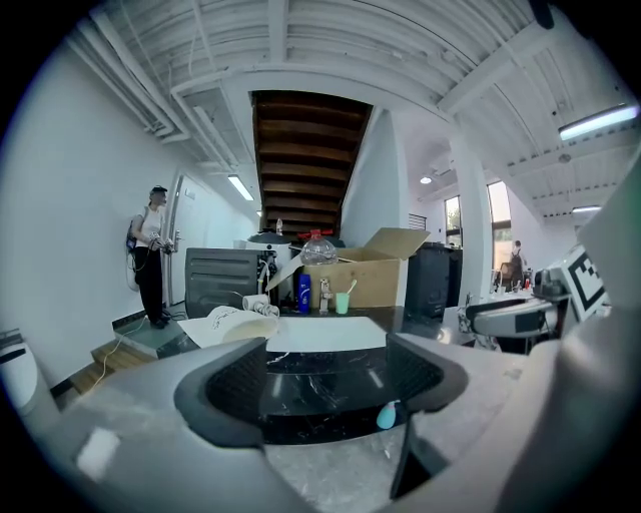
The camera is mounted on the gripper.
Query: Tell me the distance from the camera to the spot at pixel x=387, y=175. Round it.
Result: 124 centimeters
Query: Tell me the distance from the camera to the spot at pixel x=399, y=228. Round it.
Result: 106 centimeters
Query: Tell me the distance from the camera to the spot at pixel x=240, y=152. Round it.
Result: 196 centimeters
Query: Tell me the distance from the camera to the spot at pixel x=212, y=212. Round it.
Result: 268 centimeters
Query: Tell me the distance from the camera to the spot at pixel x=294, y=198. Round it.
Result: 224 centimeters
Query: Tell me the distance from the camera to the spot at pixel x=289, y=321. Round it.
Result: 60 centimeters
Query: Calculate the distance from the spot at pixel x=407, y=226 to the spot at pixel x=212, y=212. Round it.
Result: 346 centimeters
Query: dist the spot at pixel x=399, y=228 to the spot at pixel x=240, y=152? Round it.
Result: 259 centimeters
